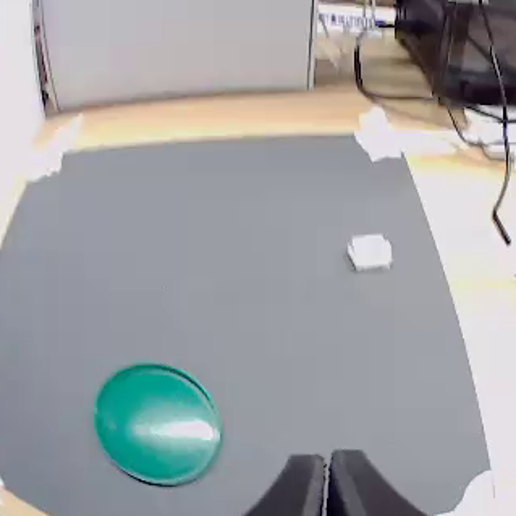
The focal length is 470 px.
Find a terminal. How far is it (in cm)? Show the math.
Location: (369, 249)
Opposite edges: (346, 254), (390, 250)
Size in pixels = sqrt((390 - 346)^2 + (254 - 250)^2) = 44 px
Physical size: about 3.1 cm
Depth = focal length * physical size / size in pixels = 470 * 3.1 / 44 = 33.1 cm
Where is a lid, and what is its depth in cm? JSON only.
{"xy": [157, 421], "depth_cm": 22.8}
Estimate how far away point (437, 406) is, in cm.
25.0
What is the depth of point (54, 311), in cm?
27.8
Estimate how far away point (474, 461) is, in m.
0.219
